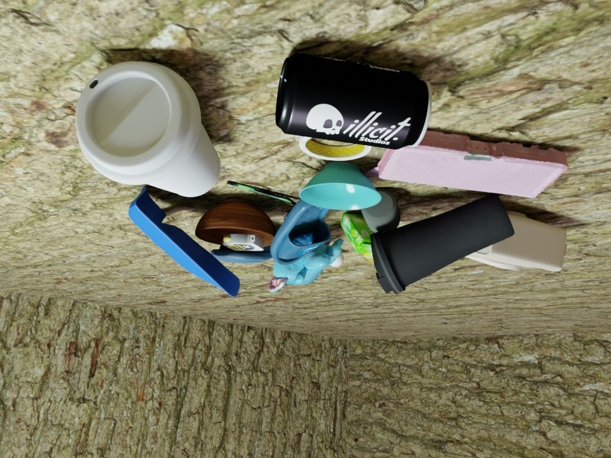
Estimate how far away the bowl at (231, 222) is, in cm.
105.9
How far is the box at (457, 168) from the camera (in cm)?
81.3
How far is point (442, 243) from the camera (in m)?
0.881
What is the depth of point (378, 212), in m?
0.956
